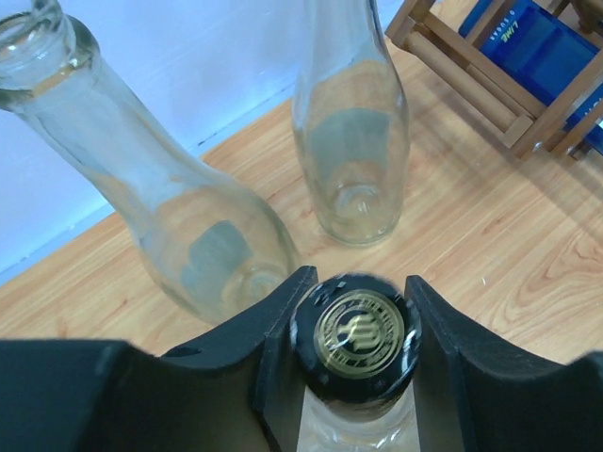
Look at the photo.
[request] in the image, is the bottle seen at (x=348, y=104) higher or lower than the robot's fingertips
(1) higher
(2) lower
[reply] (1)
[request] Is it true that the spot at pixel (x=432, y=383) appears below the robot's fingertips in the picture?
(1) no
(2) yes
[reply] (2)
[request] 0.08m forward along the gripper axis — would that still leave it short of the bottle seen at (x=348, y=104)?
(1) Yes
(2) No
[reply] (1)
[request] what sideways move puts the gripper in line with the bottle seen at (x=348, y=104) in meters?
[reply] left by 0.010m
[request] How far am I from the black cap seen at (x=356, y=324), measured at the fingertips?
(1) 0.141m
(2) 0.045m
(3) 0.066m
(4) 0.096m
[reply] (2)
